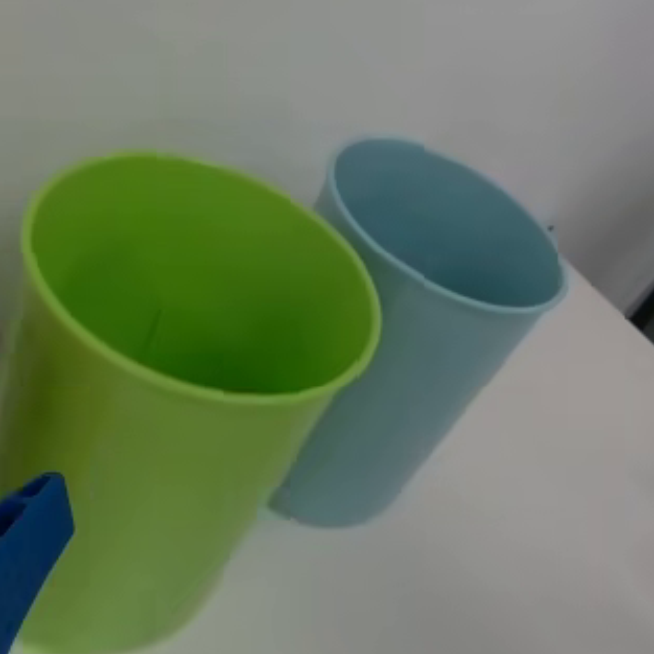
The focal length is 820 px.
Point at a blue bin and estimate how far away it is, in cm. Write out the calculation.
Pixel: (441, 232)
Edges: (406, 480), (453, 162)
Apparent size = √((453 − 406)² + (480 − 162)²) = 321 px
Physical size ≈ 22.0 cm
Distance from the camera = focal length × physical size / apparent size = 820 × 22.0 / 321 = 56.2 cm
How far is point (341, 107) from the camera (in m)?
0.619
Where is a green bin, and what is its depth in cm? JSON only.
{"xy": [172, 352], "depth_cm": 48.8}
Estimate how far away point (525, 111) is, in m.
0.803
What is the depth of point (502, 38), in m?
0.693
